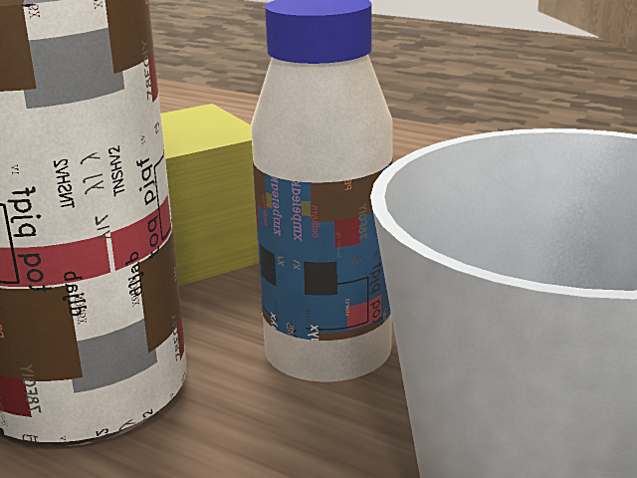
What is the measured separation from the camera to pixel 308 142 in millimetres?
261

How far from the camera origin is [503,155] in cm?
24.0

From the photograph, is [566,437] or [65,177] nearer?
[566,437]

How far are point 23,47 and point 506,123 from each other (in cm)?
323.2

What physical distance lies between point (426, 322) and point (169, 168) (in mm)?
170

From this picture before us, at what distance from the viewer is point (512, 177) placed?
0.242m

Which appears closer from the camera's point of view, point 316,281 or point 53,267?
point 53,267

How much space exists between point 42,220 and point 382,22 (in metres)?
4.805

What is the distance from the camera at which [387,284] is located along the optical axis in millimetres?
203

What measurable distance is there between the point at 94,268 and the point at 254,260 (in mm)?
130

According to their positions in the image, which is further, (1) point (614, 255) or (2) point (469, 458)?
(1) point (614, 255)

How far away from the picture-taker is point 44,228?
233 mm

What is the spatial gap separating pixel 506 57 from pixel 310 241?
4.073 meters

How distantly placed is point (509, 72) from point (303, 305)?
3.826 m

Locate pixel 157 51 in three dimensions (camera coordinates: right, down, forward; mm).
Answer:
(-762, -889, 4461)

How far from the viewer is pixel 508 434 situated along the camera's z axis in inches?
7.33

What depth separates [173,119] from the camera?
373 mm

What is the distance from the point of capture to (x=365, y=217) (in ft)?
0.898

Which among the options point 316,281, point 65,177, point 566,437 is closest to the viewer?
point 566,437

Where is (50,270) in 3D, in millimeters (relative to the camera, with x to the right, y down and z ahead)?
(-68, 8, 238)

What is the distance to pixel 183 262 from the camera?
351mm

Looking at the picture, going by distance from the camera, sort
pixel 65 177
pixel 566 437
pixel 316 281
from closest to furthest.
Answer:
1. pixel 566 437
2. pixel 65 177
3. pixel 316 281

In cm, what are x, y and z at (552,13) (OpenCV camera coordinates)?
(121.3, -116.6, 486.8)
